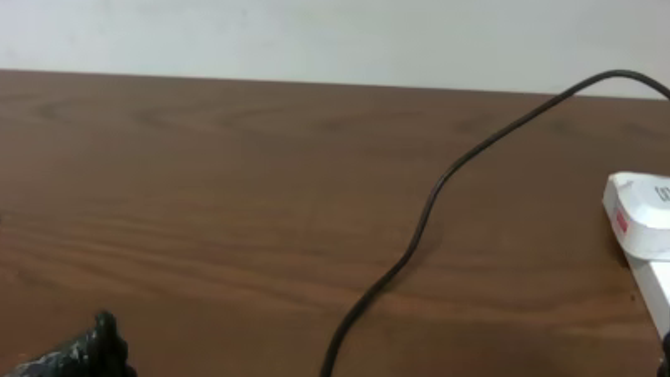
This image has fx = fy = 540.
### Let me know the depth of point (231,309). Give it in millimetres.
around 339 millimetres

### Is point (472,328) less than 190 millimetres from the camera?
no

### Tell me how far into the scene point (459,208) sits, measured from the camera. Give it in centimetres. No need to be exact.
around 41 centimetres

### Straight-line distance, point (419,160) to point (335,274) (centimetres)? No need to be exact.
around 16 centimetres

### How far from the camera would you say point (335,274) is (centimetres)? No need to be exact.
around 36 centimetres

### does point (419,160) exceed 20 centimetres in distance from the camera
yes

